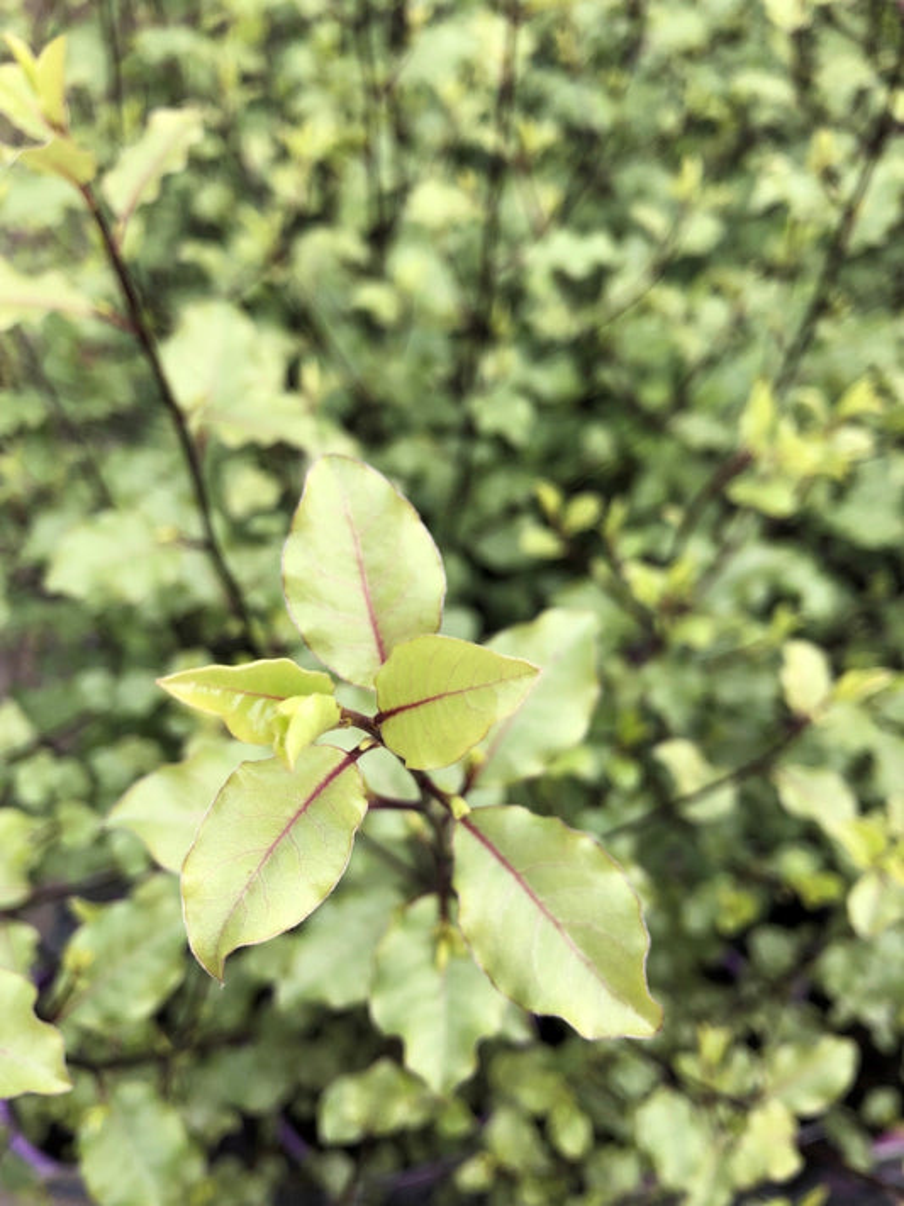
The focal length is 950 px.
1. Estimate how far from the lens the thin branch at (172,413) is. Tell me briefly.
It's roughly 197 millimeters from the lens.
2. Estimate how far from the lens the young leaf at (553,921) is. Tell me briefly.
It's roughly 137 millimeters from the lens.
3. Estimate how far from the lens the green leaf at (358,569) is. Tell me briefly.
It's roughly 140 millimeters from the lens.
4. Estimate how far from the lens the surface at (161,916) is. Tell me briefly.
It's roughly 211 millimeters from the lens.
